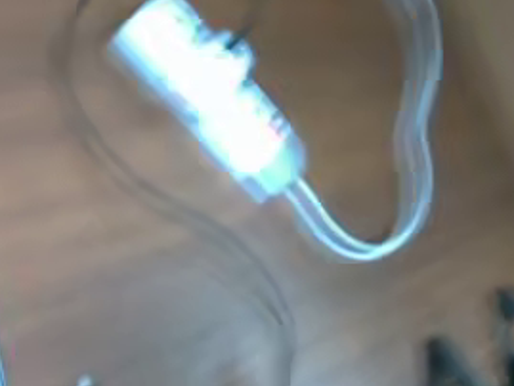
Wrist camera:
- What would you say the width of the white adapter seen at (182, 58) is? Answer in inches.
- 3.5 inches
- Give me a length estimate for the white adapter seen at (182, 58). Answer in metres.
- 0.212 metres
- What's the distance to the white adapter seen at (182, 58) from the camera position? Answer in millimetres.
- 560 millimetres
